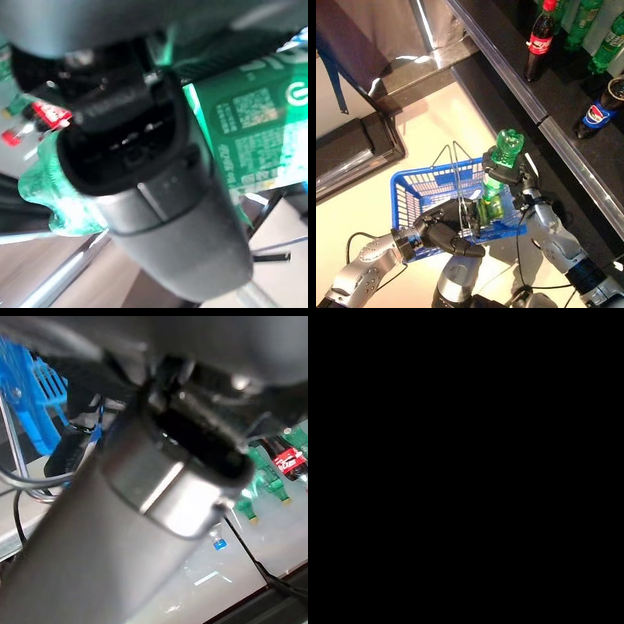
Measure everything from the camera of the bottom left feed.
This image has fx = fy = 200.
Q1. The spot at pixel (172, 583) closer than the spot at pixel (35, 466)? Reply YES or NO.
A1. YES

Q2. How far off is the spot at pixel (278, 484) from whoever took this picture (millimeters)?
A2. Approximately 625 mm.

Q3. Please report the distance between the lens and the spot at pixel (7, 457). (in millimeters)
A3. It's about 702 mm away.

